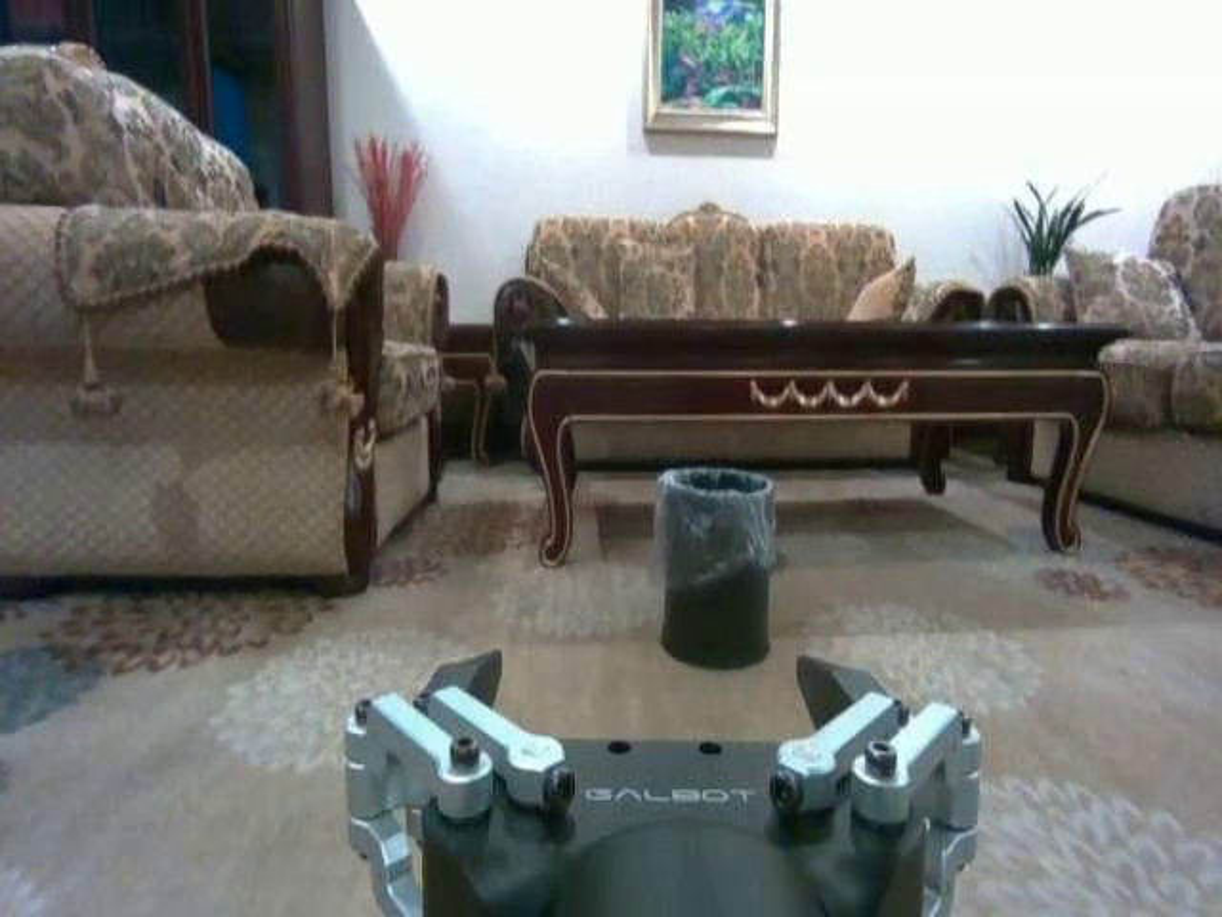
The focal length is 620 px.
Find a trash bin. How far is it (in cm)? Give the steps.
Pixel: (715, 516)
Endpoints: (663, 568), (770, 568)
Apparent span = 770 − 663 = 107 px
Physical span ≈ 20.5 cm
Depth = focal length × physical span ÷ apparent span = 620 × 20.5 ÷ 107 = 118.8 cm
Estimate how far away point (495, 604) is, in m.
1.458
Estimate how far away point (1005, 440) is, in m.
2.822
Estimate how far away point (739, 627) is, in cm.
118.2
